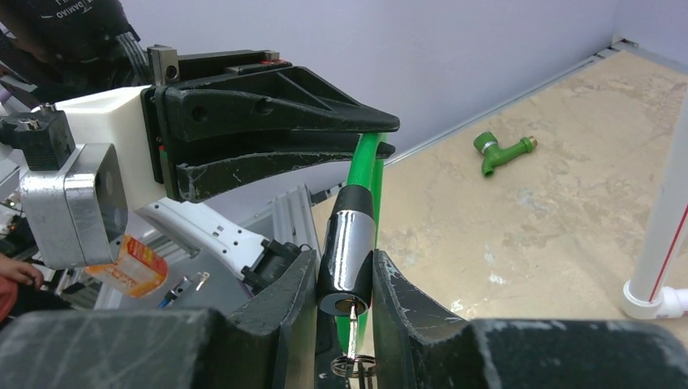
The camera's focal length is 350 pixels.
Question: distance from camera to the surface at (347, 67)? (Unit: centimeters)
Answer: About 66.5 cm.

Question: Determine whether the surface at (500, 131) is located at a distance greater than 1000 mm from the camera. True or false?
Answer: false

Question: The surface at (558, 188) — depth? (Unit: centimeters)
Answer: 54.9 cm from the camera.

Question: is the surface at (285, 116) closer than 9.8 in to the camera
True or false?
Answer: true

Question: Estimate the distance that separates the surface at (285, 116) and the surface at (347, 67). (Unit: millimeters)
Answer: approx 522 mm

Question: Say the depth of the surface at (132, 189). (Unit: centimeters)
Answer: The surface at (132, 189) sits about 17.3 cm away.

